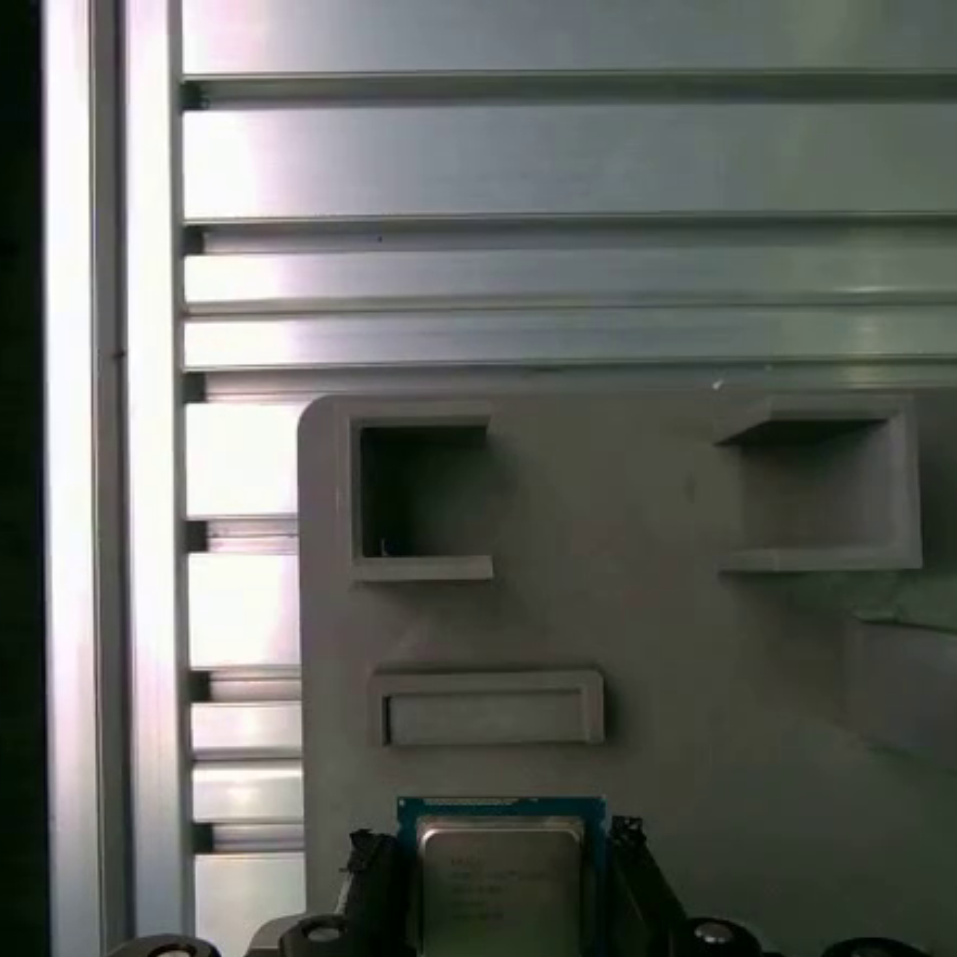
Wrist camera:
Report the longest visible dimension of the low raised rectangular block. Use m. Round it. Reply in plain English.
Physically, the low raised rectangular block is about 0.05 metres in length.
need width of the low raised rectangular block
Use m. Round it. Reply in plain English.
Edge to edge, the low raised rectangular block spans 0.02 metres.
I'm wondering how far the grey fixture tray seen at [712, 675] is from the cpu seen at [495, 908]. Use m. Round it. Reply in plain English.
A straight line from the cpu to the grey fixture tray would be 0.10 metres long.
